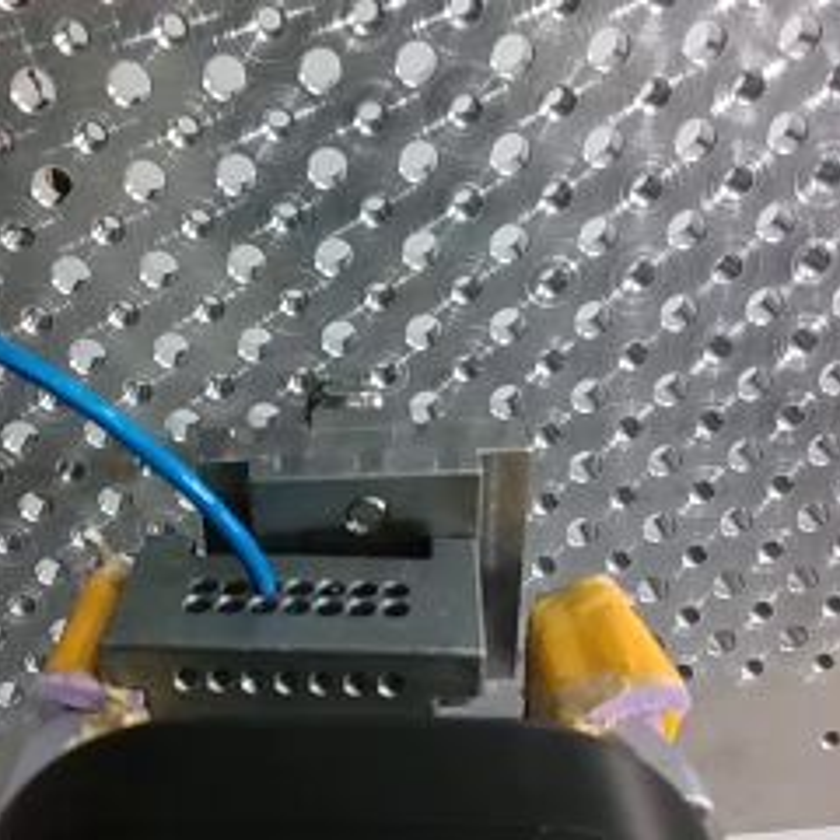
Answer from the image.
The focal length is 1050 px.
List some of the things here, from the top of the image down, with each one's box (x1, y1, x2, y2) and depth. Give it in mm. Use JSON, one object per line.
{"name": "gray metal bracket", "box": [102, 430, 525, 714], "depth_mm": 127}
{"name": "gray terminal block", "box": [102, 539, 486, 718], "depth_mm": 119}

